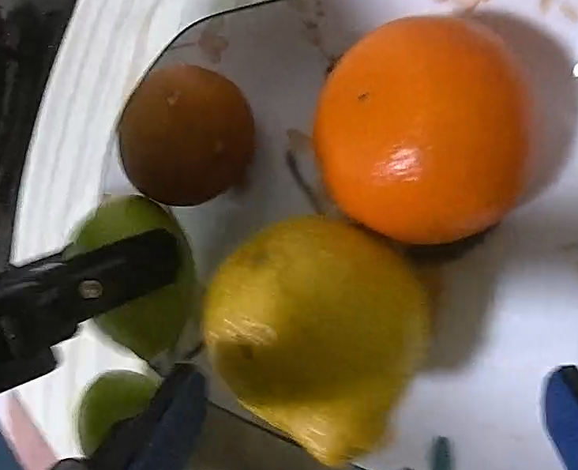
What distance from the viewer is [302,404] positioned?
11.3cm

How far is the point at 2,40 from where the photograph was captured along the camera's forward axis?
38.1 centimetres

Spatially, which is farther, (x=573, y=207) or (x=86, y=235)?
(x=86, y=235)

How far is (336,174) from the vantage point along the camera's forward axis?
11.6cm

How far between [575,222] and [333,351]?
7.3cm

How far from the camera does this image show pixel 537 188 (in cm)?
12.1

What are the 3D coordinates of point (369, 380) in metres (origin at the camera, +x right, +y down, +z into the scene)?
(0.018, 0.035, 0.111)

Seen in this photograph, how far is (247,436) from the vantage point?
0.194m

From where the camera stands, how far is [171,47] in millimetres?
197

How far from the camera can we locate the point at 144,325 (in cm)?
16.2

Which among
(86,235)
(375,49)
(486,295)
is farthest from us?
(86,235)

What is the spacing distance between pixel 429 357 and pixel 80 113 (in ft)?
0.899

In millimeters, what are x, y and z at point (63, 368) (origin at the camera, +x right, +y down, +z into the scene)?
(-160, 90, 305)

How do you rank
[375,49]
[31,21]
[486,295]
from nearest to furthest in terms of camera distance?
[375,49], [486,295], [31,21]

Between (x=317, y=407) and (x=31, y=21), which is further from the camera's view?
(x=31, y=21)

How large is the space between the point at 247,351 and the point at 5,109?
0.413 m

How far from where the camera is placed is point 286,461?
180 millimetres

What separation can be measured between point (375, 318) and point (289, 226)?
0.033 meters

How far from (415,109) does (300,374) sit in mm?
65

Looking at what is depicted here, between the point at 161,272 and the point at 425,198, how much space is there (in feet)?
0.299

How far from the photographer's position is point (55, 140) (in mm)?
326

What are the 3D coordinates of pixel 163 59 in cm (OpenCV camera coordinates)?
(-5.8, -7.6, 20.1)

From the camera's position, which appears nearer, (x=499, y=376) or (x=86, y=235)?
(x=499, y=376)
